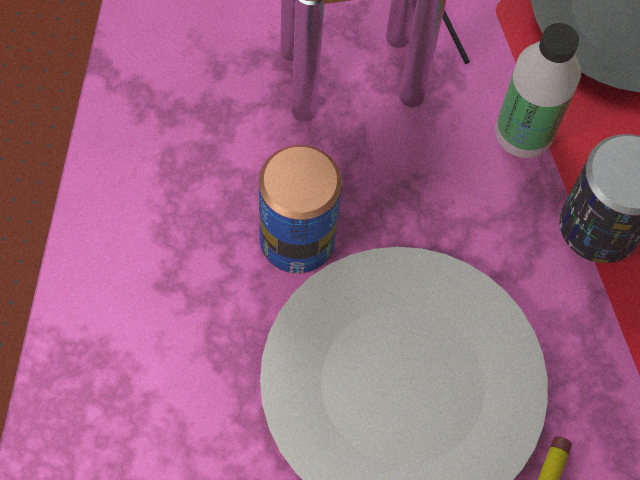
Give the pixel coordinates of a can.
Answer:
(298, 208)

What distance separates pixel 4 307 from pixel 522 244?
2.856 ft

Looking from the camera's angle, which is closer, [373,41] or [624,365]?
[624,365]

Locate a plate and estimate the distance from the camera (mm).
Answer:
(403, 372), 1048 mm

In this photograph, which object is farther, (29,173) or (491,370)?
(29,173)

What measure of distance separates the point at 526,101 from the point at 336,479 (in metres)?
0.35

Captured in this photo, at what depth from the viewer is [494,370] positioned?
1.05 metres

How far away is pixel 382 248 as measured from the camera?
1.08m

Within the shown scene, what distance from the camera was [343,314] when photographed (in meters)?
1.06

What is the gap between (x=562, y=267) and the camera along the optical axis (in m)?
1.10

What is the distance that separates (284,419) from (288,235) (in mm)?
151

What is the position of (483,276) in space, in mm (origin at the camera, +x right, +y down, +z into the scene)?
(141, 31, 1072)

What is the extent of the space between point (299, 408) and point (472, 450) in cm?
14.6

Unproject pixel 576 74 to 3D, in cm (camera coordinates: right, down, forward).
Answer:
(21.4, -13.8, 103.8)

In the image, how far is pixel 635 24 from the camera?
3.925ft

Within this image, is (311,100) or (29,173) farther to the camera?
(29,173)

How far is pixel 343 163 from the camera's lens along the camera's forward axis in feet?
3.71

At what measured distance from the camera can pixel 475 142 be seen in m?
1.14

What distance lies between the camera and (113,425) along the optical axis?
102.5 centimetres
